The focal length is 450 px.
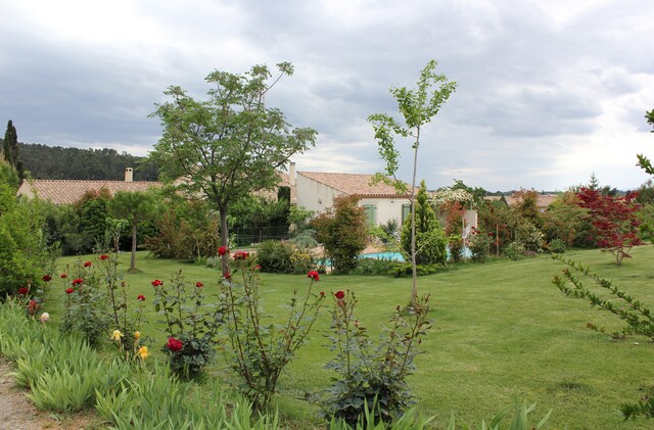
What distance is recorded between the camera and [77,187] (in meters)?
32.7

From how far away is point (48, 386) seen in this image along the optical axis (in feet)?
11.0

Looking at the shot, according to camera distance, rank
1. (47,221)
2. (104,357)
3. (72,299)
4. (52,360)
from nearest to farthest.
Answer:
(52,360), (104,357), (72,299), (47,221)

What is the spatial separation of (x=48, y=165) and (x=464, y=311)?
51.0 m

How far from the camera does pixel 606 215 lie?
39.0 ft

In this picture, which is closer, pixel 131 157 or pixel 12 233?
pixel 12 233

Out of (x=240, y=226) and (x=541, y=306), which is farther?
(x=240, y=226)

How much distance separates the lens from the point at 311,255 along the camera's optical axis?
1703cm

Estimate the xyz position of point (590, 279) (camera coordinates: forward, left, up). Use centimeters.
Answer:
(994, -579, -142)

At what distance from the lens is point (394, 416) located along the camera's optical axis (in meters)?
3.05

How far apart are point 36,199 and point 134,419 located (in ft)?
26.5

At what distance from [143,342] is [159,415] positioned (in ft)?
8.37

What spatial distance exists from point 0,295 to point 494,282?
10.5 meters

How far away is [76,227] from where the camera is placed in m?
23.3

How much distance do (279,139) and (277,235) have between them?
50.3 ft

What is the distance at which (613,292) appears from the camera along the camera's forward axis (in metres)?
2.89

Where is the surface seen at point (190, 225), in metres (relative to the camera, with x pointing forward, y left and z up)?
(20.41, 6.16, -0.46)

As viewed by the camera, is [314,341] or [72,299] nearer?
[72,299]

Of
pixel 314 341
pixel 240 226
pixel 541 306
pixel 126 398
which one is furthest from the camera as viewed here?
pixel 240 226

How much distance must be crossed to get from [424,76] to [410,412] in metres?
7.15

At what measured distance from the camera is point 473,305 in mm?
8828

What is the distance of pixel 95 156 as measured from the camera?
52812 mm

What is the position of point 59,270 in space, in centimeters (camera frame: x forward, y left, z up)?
(1361, 805, -166)
